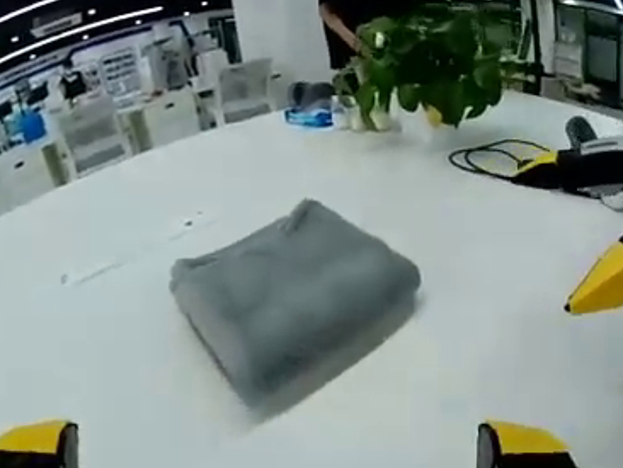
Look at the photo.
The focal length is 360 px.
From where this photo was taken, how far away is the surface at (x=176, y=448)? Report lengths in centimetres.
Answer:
Roughly 20.8 cm from the viewpoint.
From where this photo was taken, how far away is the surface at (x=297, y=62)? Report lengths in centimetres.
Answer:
Roughly 301.7 cm from the viewpoint.
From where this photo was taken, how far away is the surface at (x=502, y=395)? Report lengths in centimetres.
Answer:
Roughly 22.1 cm from the viewpoint.
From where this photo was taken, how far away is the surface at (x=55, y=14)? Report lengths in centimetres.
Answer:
Roughly 398.9 cm from the viewpoint.
